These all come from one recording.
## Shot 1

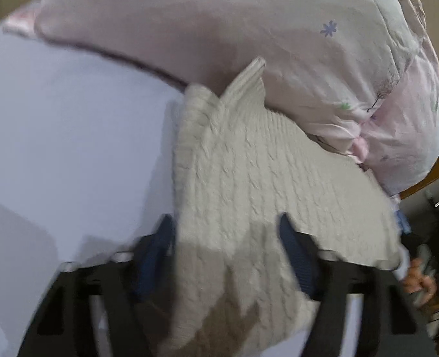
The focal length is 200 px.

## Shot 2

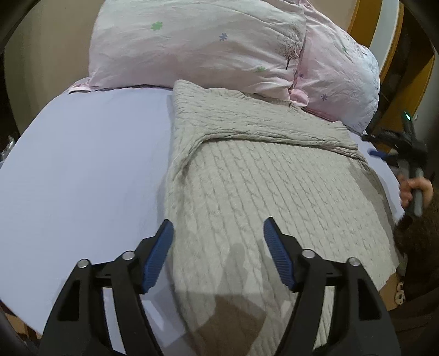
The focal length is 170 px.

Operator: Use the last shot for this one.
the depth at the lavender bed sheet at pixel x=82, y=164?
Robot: 14.8 cm
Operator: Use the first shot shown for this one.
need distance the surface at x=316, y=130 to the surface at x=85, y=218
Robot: 27.1 cm
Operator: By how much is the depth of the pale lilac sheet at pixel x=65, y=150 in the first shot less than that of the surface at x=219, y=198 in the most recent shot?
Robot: 5.9 cm
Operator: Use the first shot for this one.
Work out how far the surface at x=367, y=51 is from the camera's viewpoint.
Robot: 14.5 cm
